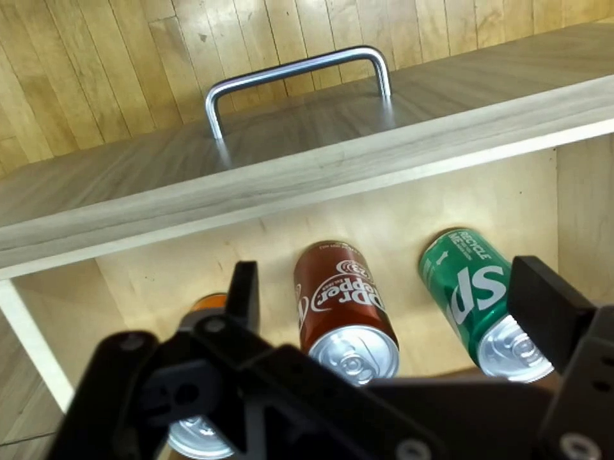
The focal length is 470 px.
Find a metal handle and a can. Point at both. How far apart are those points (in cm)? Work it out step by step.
Metal handle: pixel (361, 52), depth: about 26.1 cm
Can: pixel (345, 326), depth: about 25.5 cm
Gap across the image: about 15.3 cm
Depth gap = 26.1 - 25.5 = 0.6 cm
Straight-line distance = sqrt(gap across the image^2 + depth gap^2) = sqrt(15.3^2 + 0.6^2) = 15.3 cm
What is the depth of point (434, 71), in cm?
29.7
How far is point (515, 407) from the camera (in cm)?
8.7
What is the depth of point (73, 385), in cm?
28.2
